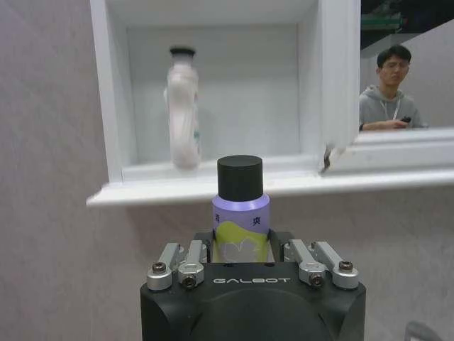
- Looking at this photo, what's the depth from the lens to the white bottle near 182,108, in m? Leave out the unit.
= 0.348
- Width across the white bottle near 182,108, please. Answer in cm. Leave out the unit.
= 3.8
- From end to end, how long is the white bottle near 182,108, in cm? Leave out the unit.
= 15.1
